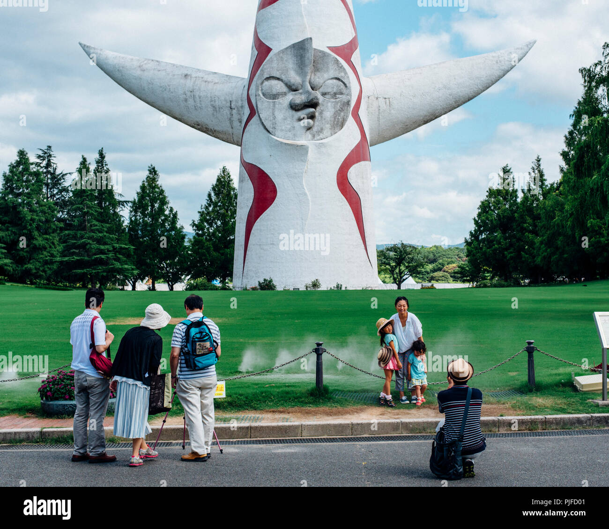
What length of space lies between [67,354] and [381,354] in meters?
7.56

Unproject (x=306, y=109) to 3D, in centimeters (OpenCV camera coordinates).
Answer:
(11, -792, 3209)

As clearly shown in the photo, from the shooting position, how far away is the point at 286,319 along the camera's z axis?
18.9 metres

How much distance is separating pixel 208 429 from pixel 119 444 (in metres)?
1.45

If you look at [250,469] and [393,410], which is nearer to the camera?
[250,469]

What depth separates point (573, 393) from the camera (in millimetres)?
10047

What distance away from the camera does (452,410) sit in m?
6.08

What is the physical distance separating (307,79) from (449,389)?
2754 centimetres

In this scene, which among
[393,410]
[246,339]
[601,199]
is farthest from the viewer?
[601,199]

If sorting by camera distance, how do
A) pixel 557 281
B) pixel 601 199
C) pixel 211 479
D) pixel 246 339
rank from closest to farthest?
pixel 211 479, pixel 246 339, pixel 601 199, pixel 557 281

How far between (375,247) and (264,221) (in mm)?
6381

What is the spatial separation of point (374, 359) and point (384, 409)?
4114mm

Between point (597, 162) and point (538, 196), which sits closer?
point (597, 162)

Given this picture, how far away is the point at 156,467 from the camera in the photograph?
21.5 feet

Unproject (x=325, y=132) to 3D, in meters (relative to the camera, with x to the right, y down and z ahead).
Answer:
(1.08, -6.84, 32.53)

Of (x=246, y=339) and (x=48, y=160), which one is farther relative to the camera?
(x=48, y=160)

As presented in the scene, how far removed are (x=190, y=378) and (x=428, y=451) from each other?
2870 millimetres

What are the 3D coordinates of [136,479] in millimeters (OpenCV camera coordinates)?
(-1630, 2089, 6090)

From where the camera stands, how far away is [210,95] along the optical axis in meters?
35.6

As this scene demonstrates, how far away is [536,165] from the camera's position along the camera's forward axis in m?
69.2

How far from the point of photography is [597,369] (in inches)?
424

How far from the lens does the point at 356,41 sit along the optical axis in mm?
34375

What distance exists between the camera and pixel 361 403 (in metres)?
9.60
